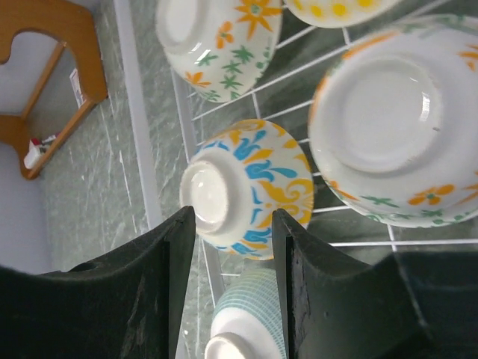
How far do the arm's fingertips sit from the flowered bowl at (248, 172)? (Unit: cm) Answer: I estimate 5.5 centimeters.
